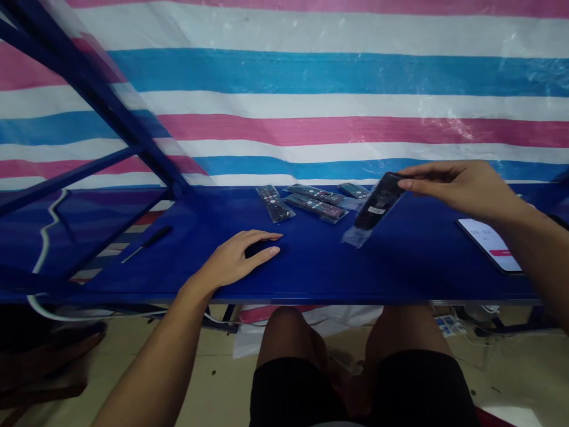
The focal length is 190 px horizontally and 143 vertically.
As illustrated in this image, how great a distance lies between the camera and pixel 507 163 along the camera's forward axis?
16.68 inches

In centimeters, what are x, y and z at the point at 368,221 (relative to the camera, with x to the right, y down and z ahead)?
(15.0, 1.8, 31.7)

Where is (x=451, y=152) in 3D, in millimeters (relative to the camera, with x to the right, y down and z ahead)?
(450, -220, 435)

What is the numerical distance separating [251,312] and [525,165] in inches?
55.19

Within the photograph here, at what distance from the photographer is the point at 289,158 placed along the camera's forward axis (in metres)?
0.50

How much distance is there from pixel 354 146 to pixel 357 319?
1.04m

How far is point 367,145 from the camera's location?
1.496ft

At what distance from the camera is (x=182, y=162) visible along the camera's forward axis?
57.8 cm

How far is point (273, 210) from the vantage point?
0.46m

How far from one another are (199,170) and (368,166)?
472mm

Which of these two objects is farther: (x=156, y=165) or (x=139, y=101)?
(x=156, y=165)

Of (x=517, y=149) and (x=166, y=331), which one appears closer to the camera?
(x=166, y=331)

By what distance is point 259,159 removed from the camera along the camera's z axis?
537 mm

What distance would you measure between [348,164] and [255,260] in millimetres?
398

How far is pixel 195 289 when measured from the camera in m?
0.30

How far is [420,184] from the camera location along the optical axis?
0.21 meters

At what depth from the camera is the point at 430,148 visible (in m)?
0.44

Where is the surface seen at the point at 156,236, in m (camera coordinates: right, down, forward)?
(-0.272, 0.067, 0.481)

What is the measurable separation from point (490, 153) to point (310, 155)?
0.49m

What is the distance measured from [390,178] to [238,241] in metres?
0.28
